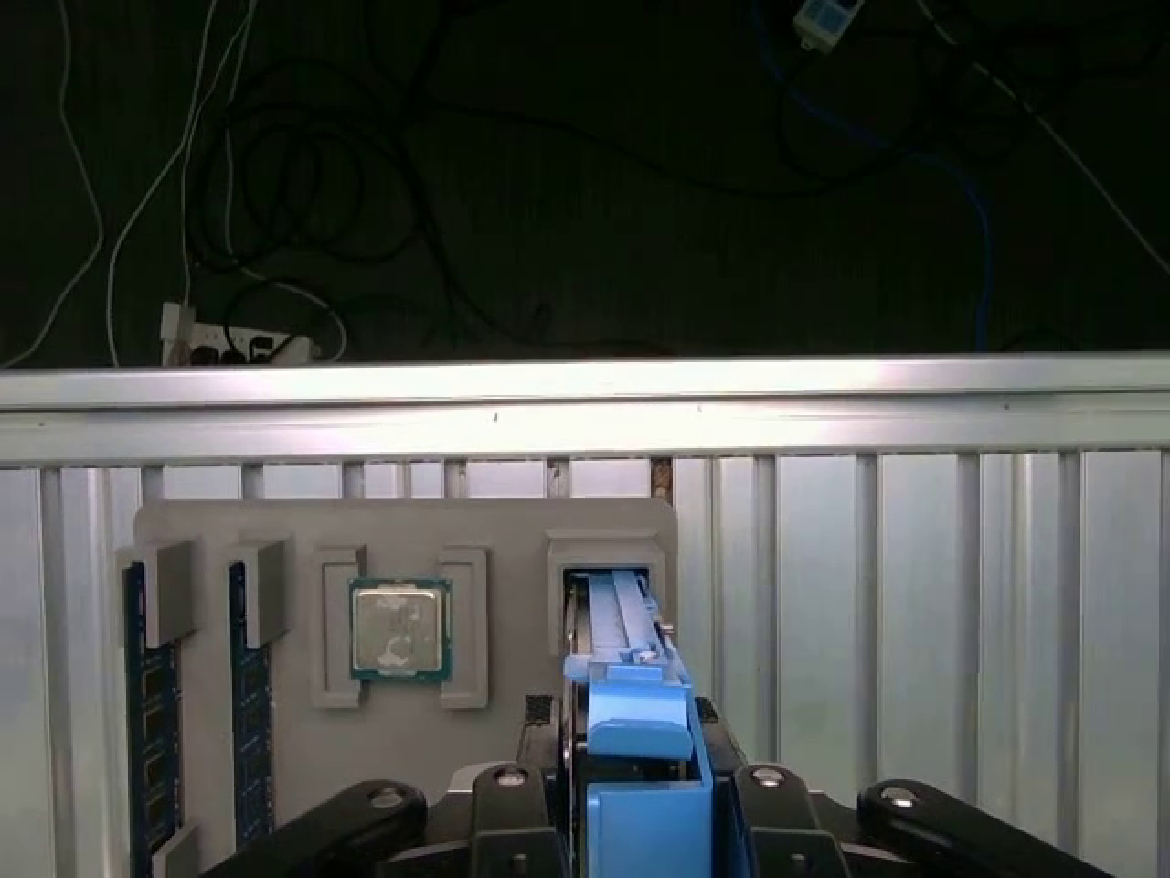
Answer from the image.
Q: width check, the processor chip vs 2 cm: is it wider
A) Yes
B) No
A: A
Q: The processor chip @ (399,631) to the ribbed aluminium table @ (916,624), how far?
A) 13.7 cm
B) 19.9 cm
A: B
Q: the depth at the grey holder?
A) 51.0 cm
B) 27.4 cm
A: B
